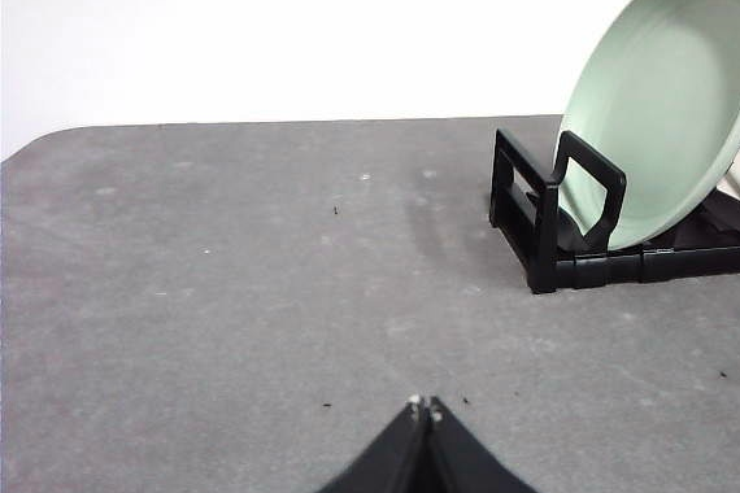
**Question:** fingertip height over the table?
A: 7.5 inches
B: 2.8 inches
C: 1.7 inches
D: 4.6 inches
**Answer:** D

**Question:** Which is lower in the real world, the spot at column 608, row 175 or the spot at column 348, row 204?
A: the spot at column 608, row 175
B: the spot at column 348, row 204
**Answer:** B

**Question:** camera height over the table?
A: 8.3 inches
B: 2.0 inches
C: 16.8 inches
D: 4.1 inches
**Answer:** A

